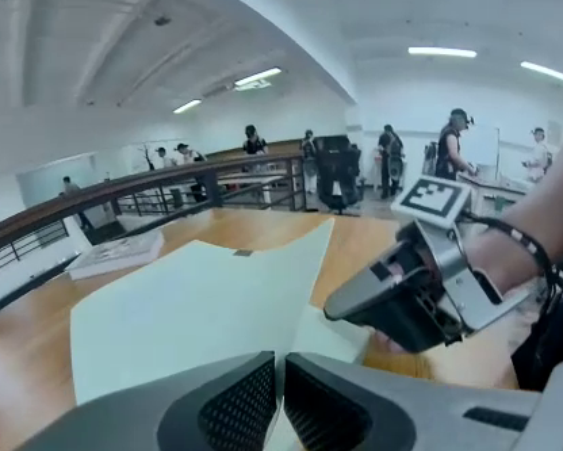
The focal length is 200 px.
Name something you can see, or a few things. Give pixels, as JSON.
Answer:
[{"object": "thin top cover", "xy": [203, 306]}]

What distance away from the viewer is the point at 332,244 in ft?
1.669

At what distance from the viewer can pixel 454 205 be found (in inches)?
6.21

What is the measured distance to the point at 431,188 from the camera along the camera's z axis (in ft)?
0.617

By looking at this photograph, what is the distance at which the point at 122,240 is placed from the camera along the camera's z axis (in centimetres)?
56.2

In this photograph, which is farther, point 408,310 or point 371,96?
point 371,96

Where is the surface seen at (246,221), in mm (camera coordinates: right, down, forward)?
(-130, -17, 761)

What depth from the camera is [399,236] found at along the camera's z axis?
0.187 metres

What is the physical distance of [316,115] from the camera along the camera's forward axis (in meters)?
5.230

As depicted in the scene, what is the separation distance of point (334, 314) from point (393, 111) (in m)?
5.651

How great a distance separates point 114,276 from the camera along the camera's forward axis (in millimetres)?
421

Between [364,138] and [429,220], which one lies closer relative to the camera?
[429,220]

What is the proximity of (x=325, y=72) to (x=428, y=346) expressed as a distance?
3.377 meters

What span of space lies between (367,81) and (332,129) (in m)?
1.479

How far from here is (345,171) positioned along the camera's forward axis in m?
2.293

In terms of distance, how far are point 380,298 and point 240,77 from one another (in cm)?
644.7

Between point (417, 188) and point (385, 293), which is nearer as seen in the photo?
point (385, 293)

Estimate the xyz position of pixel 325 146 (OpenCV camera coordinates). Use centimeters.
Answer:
(49.2, -89.3, 224.2)
